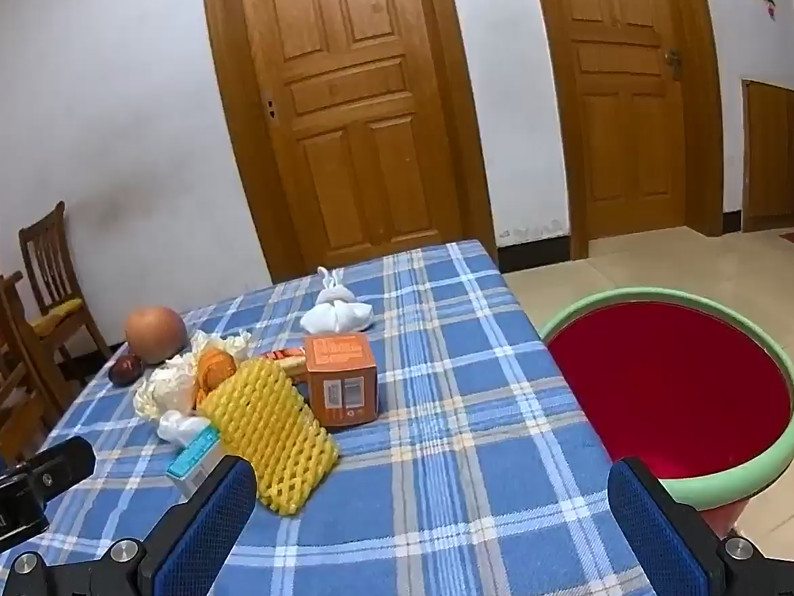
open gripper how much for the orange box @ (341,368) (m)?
About 0.044 metres.
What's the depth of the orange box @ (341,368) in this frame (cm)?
About 25.4 centimetres.
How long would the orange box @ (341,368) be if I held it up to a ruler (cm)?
About 6.1 centimetres.
